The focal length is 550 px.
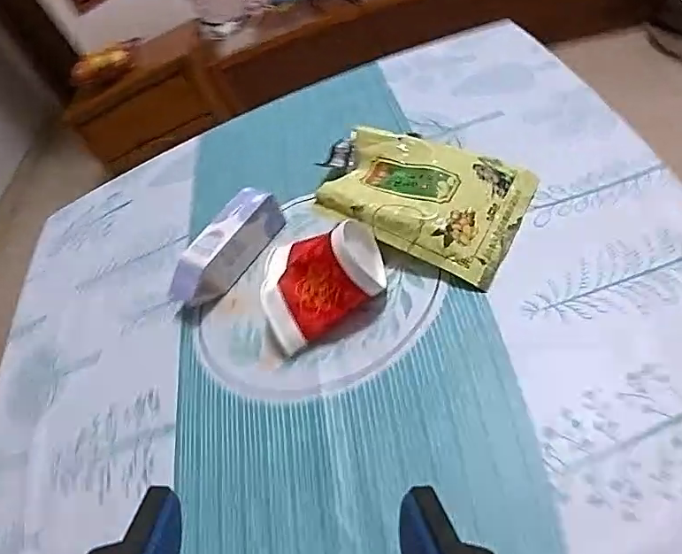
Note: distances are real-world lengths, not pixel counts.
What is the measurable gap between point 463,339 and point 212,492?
18.3 cm

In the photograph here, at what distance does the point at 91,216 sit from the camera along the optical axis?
0.604 meters

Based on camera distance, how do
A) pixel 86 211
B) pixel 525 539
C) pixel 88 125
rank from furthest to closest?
pixel 88 125
pixel 86 211
pixel 525 539

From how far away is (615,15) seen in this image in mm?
1622

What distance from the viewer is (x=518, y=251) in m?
0.354

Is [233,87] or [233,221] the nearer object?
[233,221]

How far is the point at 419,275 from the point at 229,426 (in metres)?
0.163

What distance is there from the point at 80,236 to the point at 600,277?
1.766 ft

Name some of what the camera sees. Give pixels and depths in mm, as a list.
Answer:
- pale box (231, 253): 419 mm
- red cup (324, 288): 353 mm
- green packet (430, 200): 372 mm

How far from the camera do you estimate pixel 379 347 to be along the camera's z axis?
34.2 cm

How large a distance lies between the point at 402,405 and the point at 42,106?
140.94 inches

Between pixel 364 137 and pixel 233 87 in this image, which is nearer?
pixel 364 137

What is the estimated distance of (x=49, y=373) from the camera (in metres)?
0.443

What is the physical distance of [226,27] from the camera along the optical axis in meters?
1.795

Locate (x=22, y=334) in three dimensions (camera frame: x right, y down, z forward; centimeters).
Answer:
(-33.7, 5.3, 50.2)

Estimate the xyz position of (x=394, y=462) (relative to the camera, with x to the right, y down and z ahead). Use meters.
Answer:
(0.031, 0.102, 0.286)

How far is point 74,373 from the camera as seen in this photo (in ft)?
1.416

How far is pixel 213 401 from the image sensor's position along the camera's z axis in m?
0.357
